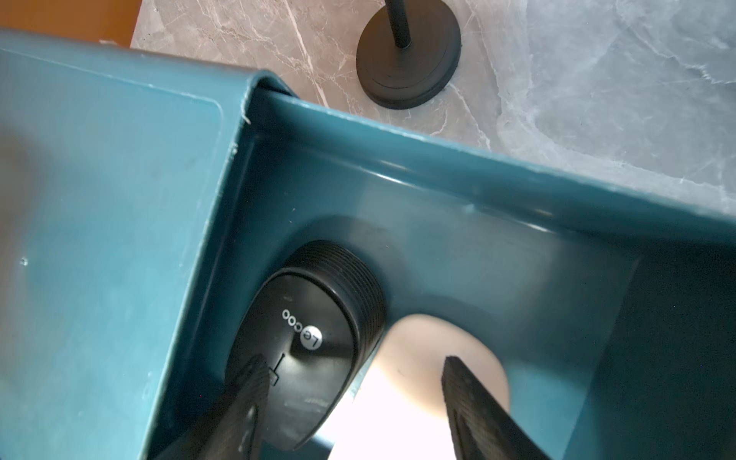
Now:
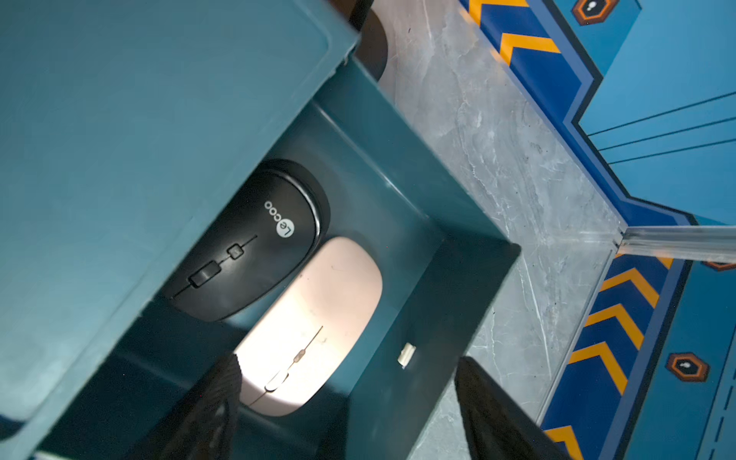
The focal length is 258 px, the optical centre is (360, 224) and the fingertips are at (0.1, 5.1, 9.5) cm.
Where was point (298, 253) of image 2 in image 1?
[338, 365]
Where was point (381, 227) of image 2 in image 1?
[478, 278]
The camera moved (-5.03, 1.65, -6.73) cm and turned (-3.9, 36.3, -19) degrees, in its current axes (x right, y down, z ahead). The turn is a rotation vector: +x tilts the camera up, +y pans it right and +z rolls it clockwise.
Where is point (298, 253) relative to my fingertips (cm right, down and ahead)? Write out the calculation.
In image 1: (338, 365)
Lens distortion: small
With the camera's turn undone = (338, 365) rotated by (3.9, -36.3, 19) degrees = (75, 340)
Shift in x = 75 - 298 = -223 px
Pixels from centre = 75 - 360 = -285 px
Depth = (focal length * move right - pixels from centre * move ahead) / shift = (258 * (-5.03) - (-285) * (-6.73)) / (-223) = (-1297.74 - 1918.05) / (-223) = -3215.79 / (-223) = 14.4 cm
Right of the camera = (x - centre x) * depth / focal length = (298 - 360) * 14.4 / 258 = -3.5 cm
Down from the camera = (y - centre y) * depth / focal length = (253 - 224) * 14.4 / 258 = 1.6 cm
From the fingertips = (right, down, depth) - fingertips = (-3.5, 1.6, 14.4) - (0.1, 5.1, 9.5) = (-3.6, -3.5, 4.9) cm
Between the fingers? no
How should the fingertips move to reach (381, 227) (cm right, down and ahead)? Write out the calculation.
In image 1: (478, 278)
Lens distortion: small
With the camera's turn undone = (478, 278) rotated by (3.9, -36.3, 19) degrees = (289, 264)
Shift in x = 289 - 381 = -92 px
Pixels from centre = 289 - 360 = -71 px
Depth = (focal length * move right - pixels from centre * move ahead) / shift = (258 * (-5.03) - (-71) * (-6.73)) / (-92) = (-1297.74 - 477.83) / (-92) = -1775.57 / (-92) = 19.3 cm
Right of the camera = (x - centre x) * depth / focal length = (381 - 360) * 19.3 / 258 = 1.6 cm
Down from the camera = (y - centre y) * depth / focal length = (227 - 224) * 19.3 / 258 = 0.2 cm
From the fingertips = (right, down, depth) - fingertips = (1.6, 0.2, 19.3) - (0.1, 5.1, 9.5) = (1.5, -4.9, 9.8) cm
Between the fingers? no
